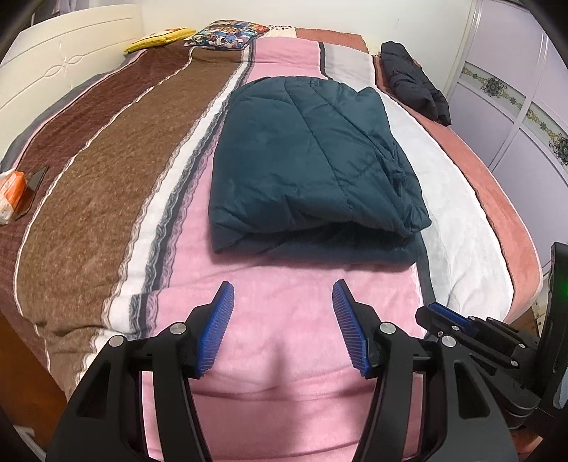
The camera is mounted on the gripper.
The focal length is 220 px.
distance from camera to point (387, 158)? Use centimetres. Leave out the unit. 22.9
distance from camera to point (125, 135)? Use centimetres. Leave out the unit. 36.0
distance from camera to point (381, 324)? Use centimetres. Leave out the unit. 7.6
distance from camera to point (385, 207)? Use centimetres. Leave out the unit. 20.8
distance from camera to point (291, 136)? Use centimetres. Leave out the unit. 21.5
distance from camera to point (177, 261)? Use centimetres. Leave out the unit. 23.8
